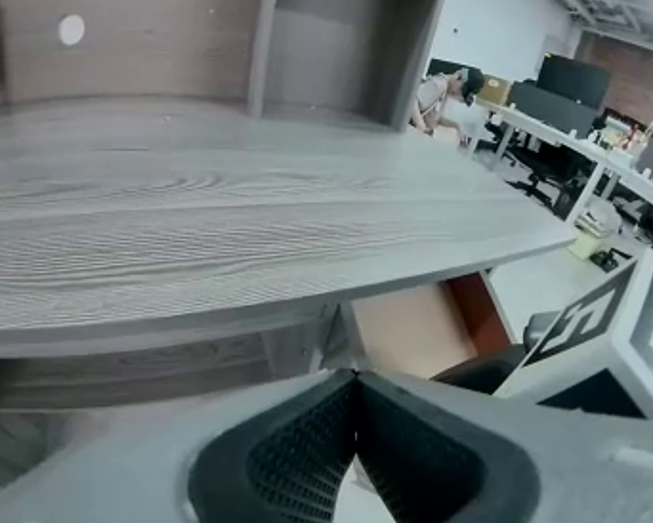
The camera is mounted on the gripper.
(1) Relative to the camera, is the spot at (445, 18) farther off than the spot at (125, 245)? Return a boolean.
Solution: True
(2) How much greater is the camera distance to the spot at (516, 182) than to the spot at (296, 12), in feet? Roughly is fine.
Solution: 7
(3) Do you think the spot at (489, 21) or the spot at (413, 14) is closer to the camera?
Solution: spot at (413, 14)
(4) What's the as-the-crow-flies distance from the spot at (516, 182) to the spot at (489, 21), in feet? Roughly is fine.
Solution: 8
(5) How far away does the spot at (589, 37) sit from the point where this was shot, in feet? Roughly is fine.
Solution: 9
